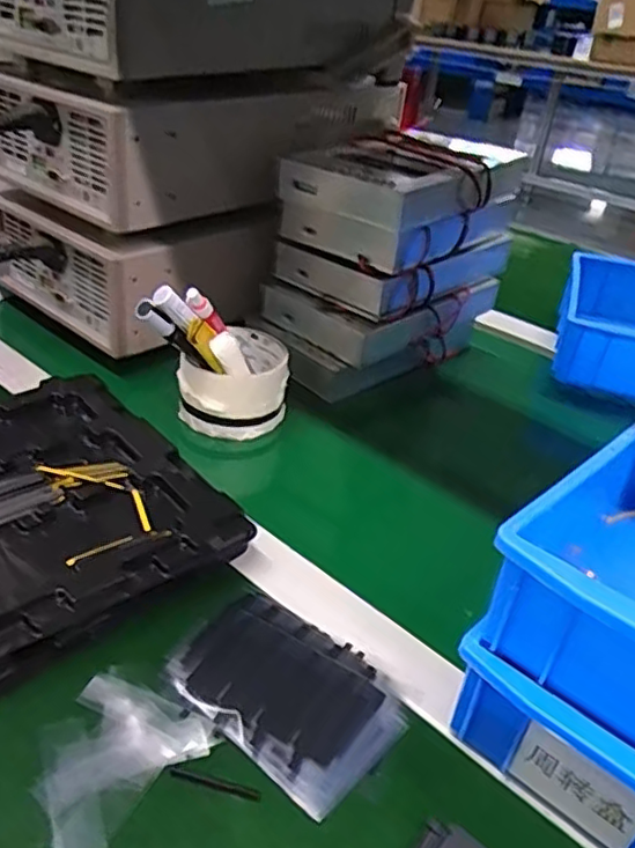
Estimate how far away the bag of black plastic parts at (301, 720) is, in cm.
36.6
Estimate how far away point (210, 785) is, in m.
0.325
